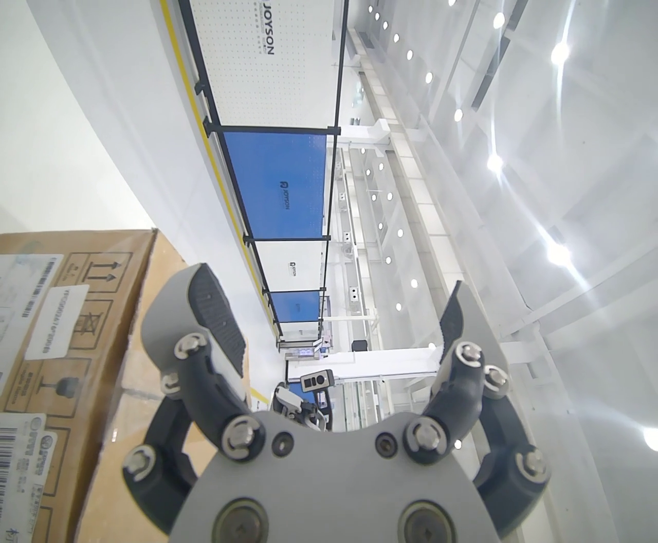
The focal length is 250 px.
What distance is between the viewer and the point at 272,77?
1853 mm

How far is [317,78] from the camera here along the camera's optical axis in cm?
188.7

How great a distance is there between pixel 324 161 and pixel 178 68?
4.439 ft

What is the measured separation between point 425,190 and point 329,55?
27.372 feet

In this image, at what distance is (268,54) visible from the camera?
1730 mm

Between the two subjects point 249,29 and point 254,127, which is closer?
point 249,29

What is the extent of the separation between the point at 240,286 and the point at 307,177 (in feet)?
5.384

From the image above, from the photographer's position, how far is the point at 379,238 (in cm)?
1142.6

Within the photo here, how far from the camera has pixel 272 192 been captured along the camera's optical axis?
2750 millimetres

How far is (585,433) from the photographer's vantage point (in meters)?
3.833

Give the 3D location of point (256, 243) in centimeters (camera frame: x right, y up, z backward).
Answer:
(-110.5, 39.6, -343.1)

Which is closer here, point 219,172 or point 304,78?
point 304,78

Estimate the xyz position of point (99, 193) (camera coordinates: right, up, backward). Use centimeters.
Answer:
(-31.5, 10.4, -31.1)

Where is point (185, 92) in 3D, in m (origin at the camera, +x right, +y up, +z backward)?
(-1.118, 1.337, -1.745)

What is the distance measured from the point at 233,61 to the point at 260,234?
74.99 inches

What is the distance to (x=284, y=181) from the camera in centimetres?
264.9

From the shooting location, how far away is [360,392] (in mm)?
8672

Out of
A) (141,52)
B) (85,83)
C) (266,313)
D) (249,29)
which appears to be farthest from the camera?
(266,313)

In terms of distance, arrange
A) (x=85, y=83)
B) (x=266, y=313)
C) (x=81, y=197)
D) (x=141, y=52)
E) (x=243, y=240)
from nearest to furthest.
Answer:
(x=81, y=197)
(x=85, y=83)
(x=141, y=52)
(x=243, y=240)
(x=266, y=313)

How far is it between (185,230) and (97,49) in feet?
3.599

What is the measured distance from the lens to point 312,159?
96.89 inches

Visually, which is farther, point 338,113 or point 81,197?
point 338,113

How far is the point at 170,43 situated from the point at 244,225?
6.451 feet
